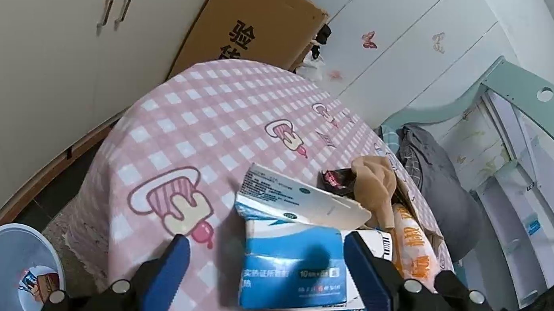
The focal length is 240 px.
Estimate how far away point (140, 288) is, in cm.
7.1
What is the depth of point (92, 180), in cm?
16.6
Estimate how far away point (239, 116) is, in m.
0.226
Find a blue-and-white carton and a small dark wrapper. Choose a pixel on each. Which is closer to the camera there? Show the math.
Blue-and-white carton: pixel (288, 273), depth ≈ 11.4 cm
Small dark wrapper: pixel (337, 180), depth ≈ 22.9 cm
Comparison: 11.4 < 22.9
Closer to the camera: blue-and-white carton
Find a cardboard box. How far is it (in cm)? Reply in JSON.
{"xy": [260, 23], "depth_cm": 83.7}
